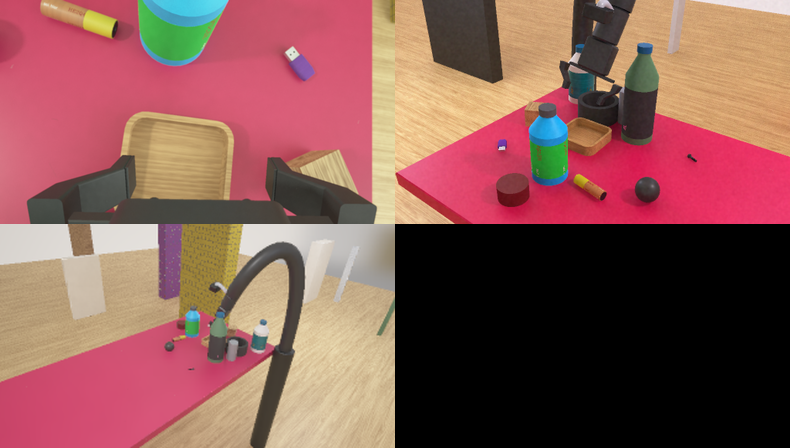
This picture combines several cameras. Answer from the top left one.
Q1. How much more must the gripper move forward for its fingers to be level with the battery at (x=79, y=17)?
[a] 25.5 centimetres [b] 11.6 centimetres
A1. b

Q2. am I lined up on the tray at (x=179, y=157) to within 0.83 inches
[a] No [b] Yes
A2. a

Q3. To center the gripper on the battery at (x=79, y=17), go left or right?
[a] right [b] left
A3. b

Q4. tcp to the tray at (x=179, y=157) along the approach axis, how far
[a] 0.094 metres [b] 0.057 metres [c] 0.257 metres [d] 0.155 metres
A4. a

